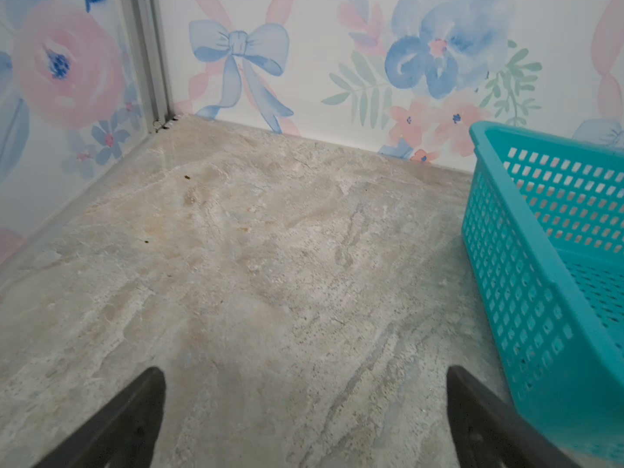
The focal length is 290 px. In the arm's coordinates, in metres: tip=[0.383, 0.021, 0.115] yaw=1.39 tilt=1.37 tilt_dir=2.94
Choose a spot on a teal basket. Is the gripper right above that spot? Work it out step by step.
Teal basket: at (598, 231)
Going straight down, the gripper lands: below the image
Error right in the image ≈ 0.320 m
Error up in the image ≈ 0.186 m
Image right, in the arm's axes = (cos(yaw), sin(yaw)) = (cos(1.39), sin(1.39)) = (0.180, 0.984)
Image up, in the arm's axes = (-sin(yaw), cos(yaw)) = (-0.984, 0.180)
Move = error right × image right + error up × image up = 0.320 × (0.180, 0.984) + 0.186 × (-0.984, 0.180) = (-0.125, 0.348) m
New position = tip + move = (0.383, 0.021) + (-0.125, 0.348) = (0.258, 0.369) m
Distance to move = √((-0.125)² + 0.348²) = 0.370 m
Lined up (within 0.02 m)? 0.370 ≥ 0.02, so no
